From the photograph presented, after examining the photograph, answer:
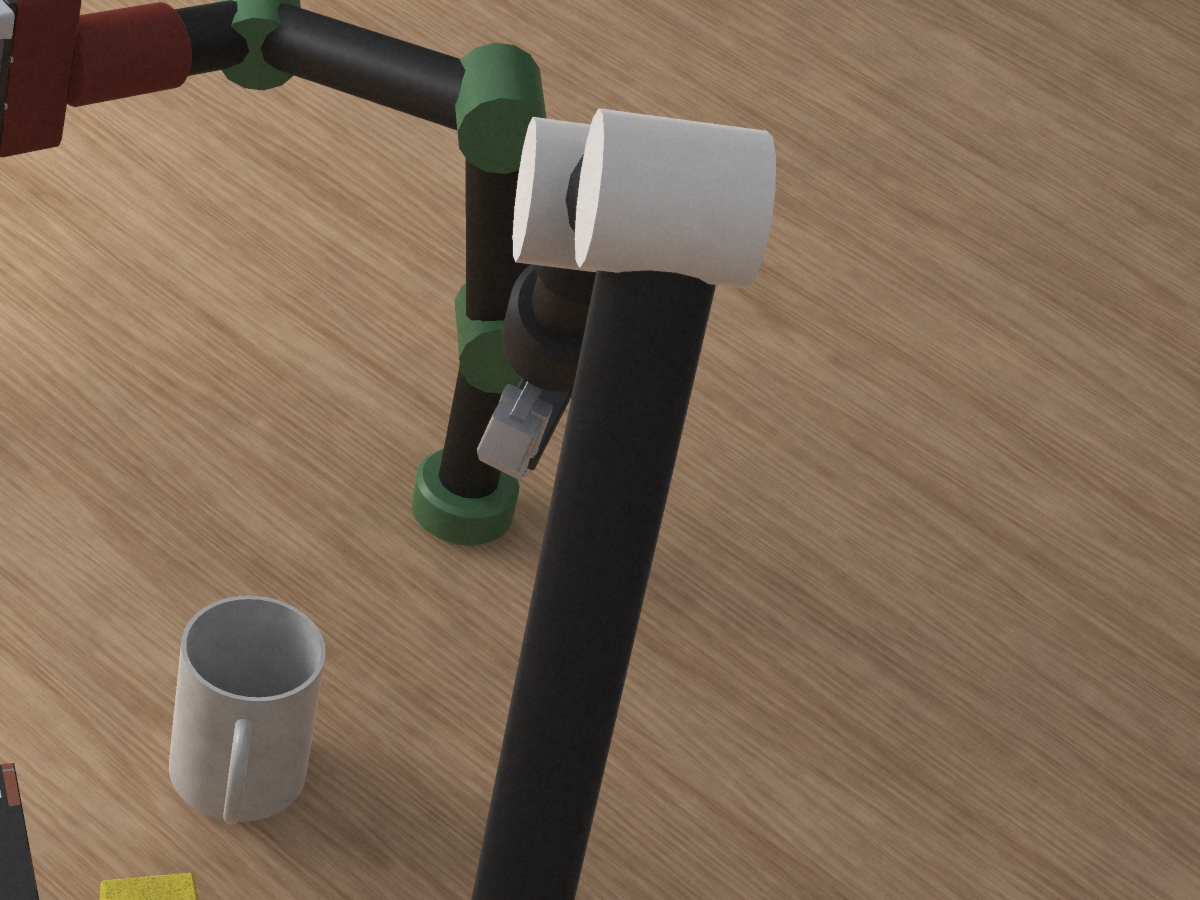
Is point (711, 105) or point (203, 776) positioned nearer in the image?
point (203, 776)

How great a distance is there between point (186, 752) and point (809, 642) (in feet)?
1.540

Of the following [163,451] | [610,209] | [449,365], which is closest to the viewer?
[610,209]

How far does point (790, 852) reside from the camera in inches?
61.99

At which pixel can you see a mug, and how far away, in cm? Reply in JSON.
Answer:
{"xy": [242, 735], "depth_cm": 143.4}

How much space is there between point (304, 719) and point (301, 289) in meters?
0.527

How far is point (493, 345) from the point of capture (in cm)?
161.1

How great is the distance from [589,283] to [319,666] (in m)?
0.386

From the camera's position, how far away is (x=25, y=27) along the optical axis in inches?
58.10

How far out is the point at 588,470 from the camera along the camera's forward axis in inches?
43.48

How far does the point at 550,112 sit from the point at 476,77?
0.665 metres

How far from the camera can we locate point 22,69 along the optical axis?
149.5 cm

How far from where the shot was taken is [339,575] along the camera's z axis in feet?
5.530

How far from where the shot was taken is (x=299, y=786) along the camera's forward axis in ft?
5.011

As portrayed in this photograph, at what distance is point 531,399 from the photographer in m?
1.327

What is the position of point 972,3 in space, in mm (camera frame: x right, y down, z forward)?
(377, -452, 2451)

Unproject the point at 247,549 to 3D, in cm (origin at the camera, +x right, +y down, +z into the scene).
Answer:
(-24.6, 6.9, 168.8)

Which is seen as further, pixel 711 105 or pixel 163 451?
pixel 711 105
